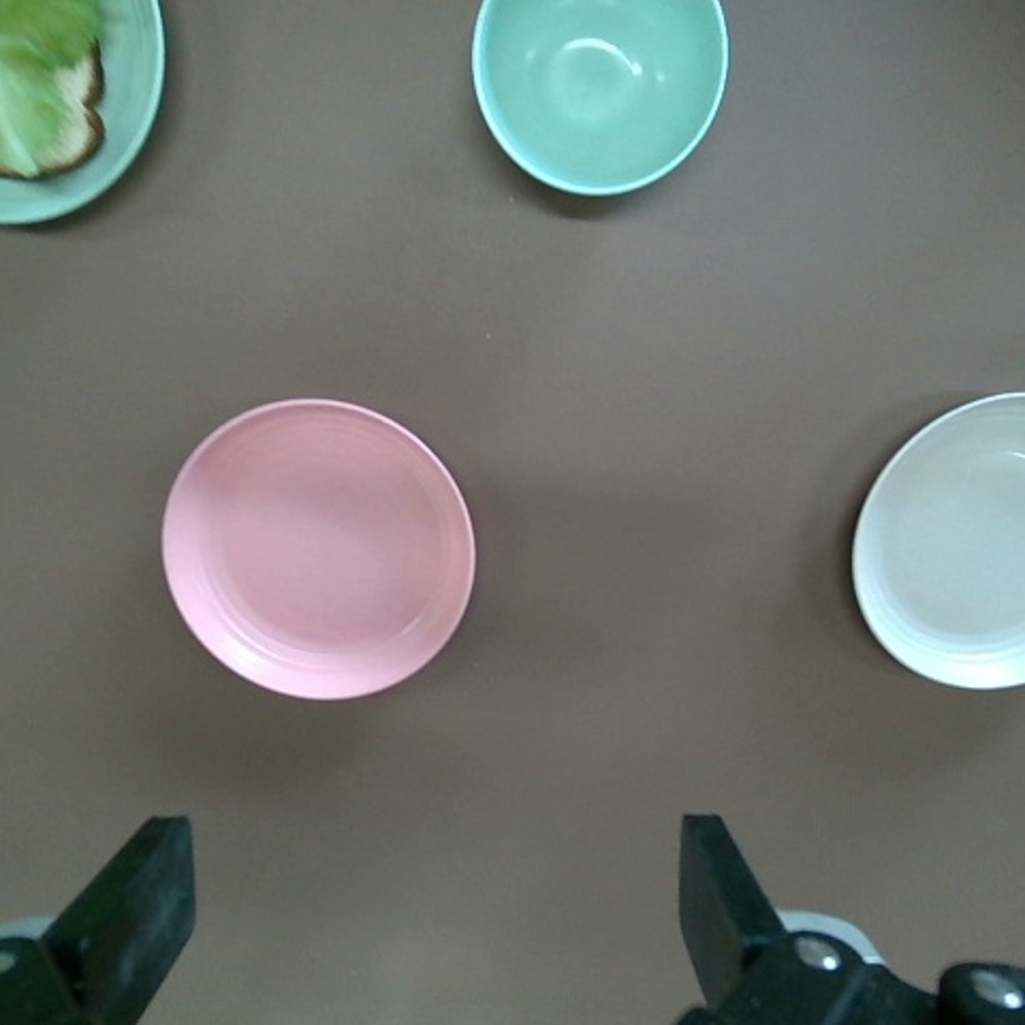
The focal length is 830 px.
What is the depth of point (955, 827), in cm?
60.0
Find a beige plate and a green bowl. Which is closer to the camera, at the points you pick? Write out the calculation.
Beige plate: at (1008, 539), depth ≈ 54.3 cm
Green bowl: at (601, 86), depth ≈ 47.2 cm
Comparison: 47.2 < 54.3
Answer: green bowl
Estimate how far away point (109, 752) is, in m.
0.585
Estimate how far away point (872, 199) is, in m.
0.497
